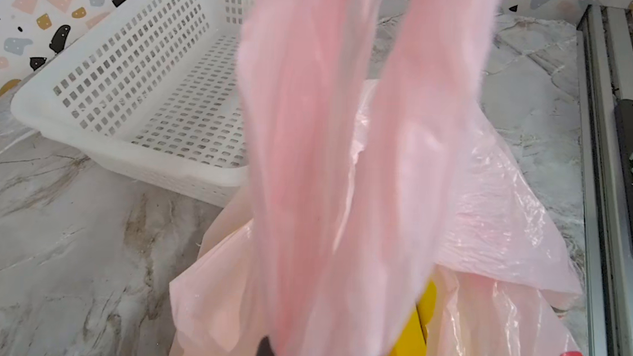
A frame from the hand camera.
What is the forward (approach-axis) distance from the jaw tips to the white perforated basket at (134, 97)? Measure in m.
~0.364 m

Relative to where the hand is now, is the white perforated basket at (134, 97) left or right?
left

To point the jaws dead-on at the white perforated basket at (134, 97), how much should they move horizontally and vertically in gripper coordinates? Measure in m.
left 0.183 m, down 0.073 m

